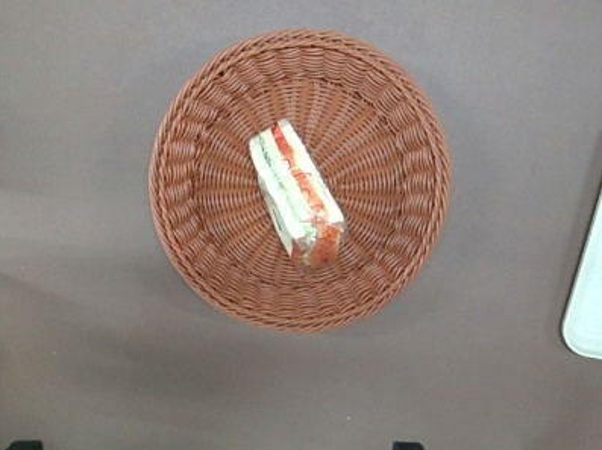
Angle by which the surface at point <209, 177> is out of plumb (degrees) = 87
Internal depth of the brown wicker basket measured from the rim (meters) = 0.044
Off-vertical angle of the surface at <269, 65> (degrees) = 42
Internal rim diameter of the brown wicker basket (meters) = 0.277
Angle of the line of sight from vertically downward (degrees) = 8
